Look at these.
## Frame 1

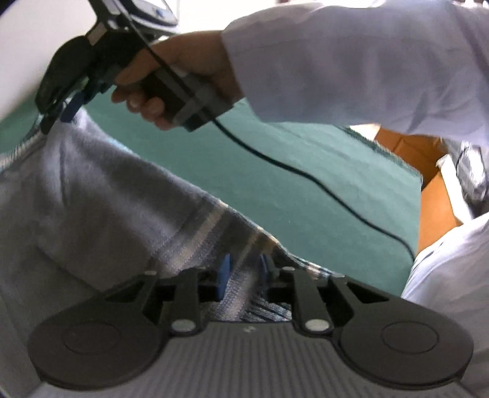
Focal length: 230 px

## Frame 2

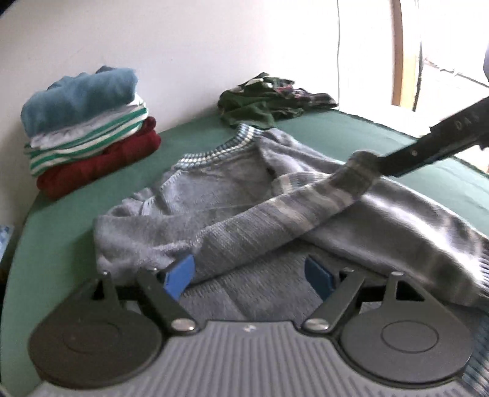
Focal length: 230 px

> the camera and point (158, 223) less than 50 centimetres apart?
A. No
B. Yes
B. Yes
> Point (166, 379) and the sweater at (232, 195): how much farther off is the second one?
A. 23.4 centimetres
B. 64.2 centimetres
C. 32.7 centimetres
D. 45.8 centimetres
A. 23.4 centimetres
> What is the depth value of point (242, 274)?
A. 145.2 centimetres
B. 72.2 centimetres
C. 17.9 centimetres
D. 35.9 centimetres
C. 17.9 centimetres
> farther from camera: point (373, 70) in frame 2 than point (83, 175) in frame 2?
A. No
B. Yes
B. Yes
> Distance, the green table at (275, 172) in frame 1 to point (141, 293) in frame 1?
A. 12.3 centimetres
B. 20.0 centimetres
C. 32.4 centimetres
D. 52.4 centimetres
B. 20.0 centimetres
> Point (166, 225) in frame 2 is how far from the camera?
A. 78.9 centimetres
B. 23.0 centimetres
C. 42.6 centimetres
B. 23.0 centimetres
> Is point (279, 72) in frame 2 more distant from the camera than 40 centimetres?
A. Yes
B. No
A. Yes
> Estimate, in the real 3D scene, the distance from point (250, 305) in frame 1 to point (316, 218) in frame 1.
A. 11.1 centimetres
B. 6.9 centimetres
A. 11.1 centimetres
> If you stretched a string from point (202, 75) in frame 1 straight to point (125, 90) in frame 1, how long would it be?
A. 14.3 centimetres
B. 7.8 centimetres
B. 7.8 centimetres
